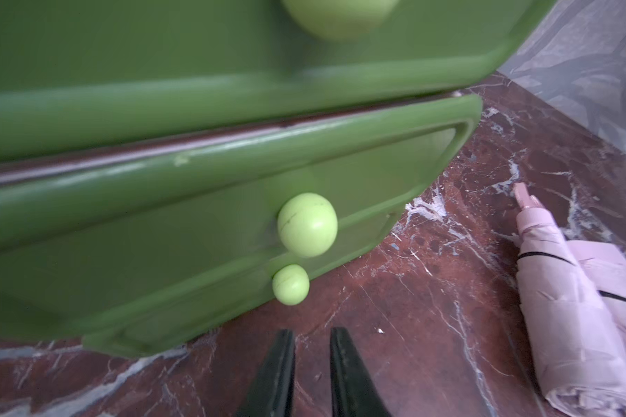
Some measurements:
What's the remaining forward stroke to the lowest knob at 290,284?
approximately 0.044 metres
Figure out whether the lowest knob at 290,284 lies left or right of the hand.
left
